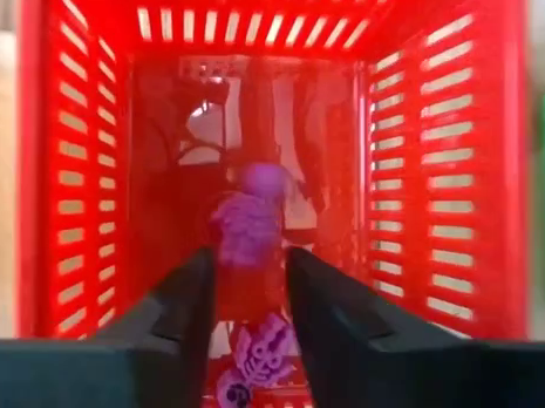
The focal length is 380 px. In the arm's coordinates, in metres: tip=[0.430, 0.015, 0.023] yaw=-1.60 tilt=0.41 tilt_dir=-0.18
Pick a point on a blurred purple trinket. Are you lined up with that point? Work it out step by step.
Blurred purple trinket: pixel (247, 222)
Going straight down, the gripper lands at: (244, 258)
Error right in the image ≈ 0.002 m
Error up in the image ≈ 0.013 m
Image right, in the arm's axes = (cos(yaw), sin(yaw)) = (cos(-1.60), sin(-1.60)) = (-0.029, -1.000)
Image up, in the arm's axes = (-sin(yaw), cos(yaw)) = (1.000, -0.029)
Move = error right * image right + error up * image up = 0.002 * (-0.029, -1.000) + 0.013 * (1.000, -0.029) = (0.013, -0.002) m
New position = tip + move = (0.430, 0.015) + (0.013, -0.002) = (0.443, 0.013) m
Length of the move = sqrt(0.013^2 + (-0.002)^2) = 0.013 m
Lined up (within 0.02 m)? 0.013 < 0.02, so yes
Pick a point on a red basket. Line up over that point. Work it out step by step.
Red basket: pixel (429, 162)
Going straight down, the gripper lands at: (244, 258)
Error right in the image ≈ 0.052 m
Error up in the image ≈ 0.031 m
Image right, in the arm's axes = (cos(yaw), sin(yaw)) = (cos(-1.60), sin(-1.60)) = (-0.029, -1.000)
Image up, in the arm's axes = (-sin(yaw), cos(yaw)) = (1.000, -0.029)
Move = error right * image right + error up * image up = 0.052 * (-0.029, -1.000) + 0.031 * (1.000, -0.029) = (0.029, -0.053) m
New position = tip + move = (0.430, 0.015) + (0.029, -0.053) = (0.459, -0.038) m
Length of the move = sqrt(0.029^2 + (-0.053)^2) = 0.060 m
Lined up to begin with (within 0.02 m)? 0.060 >= 0.02, so no
